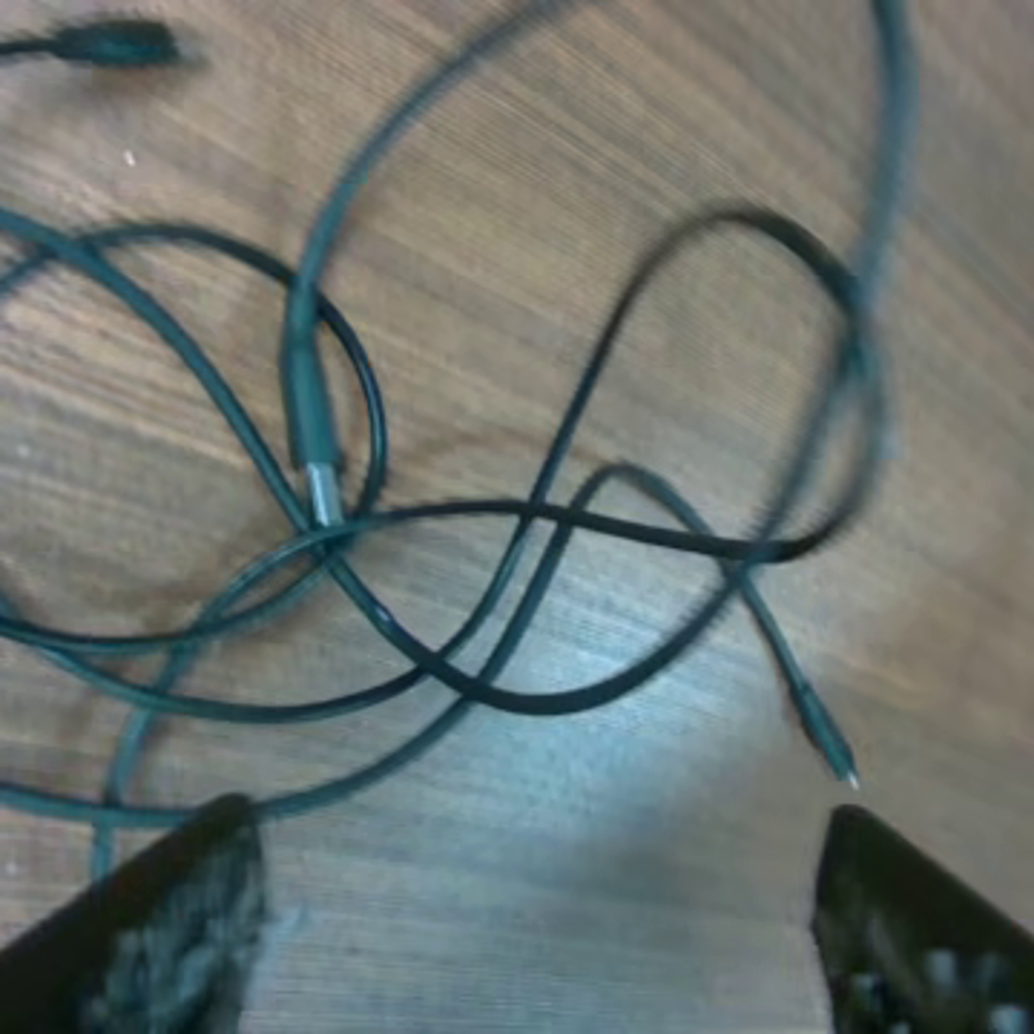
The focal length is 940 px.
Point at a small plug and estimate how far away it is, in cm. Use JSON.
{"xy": [107, 53], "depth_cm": 17.7}
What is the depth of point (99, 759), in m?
0.189
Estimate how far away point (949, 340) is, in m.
0.328
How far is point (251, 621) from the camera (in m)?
0.203
